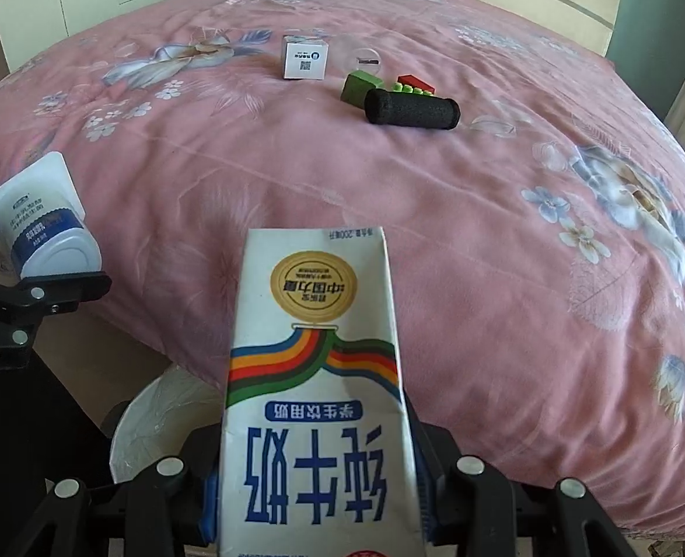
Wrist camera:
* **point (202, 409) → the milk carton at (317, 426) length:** 46.4 cm
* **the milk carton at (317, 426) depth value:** 8.1 cm
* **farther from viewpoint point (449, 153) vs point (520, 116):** Point (520, 116)
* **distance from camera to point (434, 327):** 19.3 cm
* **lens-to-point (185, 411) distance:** 44.4 cm
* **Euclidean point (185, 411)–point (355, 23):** 73.9 cm
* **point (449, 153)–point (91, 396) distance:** 80.5 cm
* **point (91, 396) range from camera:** 61.4 cm
